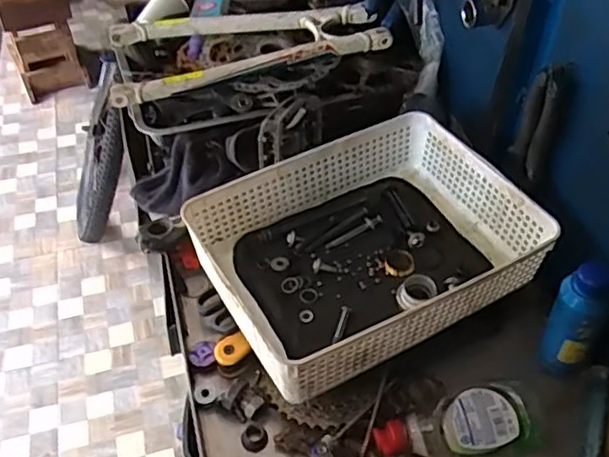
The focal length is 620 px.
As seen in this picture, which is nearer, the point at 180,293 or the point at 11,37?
the point at 180,293

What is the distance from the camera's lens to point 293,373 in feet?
1.759

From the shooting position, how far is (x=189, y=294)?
29.40 inches

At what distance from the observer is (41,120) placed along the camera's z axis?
231.5cm

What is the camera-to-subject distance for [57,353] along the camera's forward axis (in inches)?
63.82

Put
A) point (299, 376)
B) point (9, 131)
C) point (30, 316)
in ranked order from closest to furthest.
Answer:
point (299, 376), point (30, 316), point (9, 131)

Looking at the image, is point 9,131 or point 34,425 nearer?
point 34,425

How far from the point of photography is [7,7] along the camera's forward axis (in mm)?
2257

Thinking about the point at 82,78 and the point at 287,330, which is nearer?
the point at 287,330

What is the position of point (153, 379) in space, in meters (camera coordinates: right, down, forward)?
(-0.387, 0.389, 1.597)

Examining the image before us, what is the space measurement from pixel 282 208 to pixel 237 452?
282 millimetres

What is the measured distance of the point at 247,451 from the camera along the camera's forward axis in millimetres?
609

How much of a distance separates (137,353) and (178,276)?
3.191 ft

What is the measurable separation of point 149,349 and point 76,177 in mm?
744

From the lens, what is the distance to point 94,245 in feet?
6.234

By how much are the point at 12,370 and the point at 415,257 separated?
1322 mm

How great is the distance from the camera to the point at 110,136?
1.679 metres

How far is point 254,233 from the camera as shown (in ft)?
2.414

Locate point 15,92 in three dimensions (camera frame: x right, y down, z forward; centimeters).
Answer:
(-110.6, -52.2, 237.9)

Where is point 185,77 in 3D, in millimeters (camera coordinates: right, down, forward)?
(-155, -195, 806)

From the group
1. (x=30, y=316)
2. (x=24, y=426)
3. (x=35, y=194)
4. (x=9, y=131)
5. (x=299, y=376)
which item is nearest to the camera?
(x=299, y=376)

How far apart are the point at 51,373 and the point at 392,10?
126.0 cm

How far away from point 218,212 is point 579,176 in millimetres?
387
